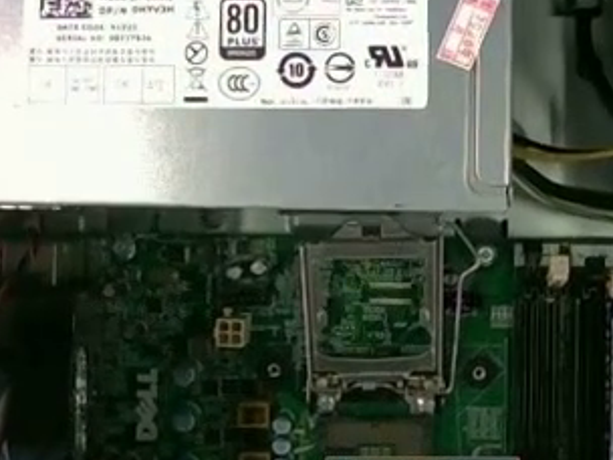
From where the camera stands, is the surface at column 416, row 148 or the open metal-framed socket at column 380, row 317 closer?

the surface at column 416, row 148

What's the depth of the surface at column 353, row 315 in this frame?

about 294 millimetres

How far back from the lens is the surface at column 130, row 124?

about 156 millimetres

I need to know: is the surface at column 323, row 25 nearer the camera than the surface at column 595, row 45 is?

yes

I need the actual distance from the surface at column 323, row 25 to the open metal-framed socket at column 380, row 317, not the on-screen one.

about 160 millimetres

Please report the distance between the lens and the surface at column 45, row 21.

about 157 millimetres

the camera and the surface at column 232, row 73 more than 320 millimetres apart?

no

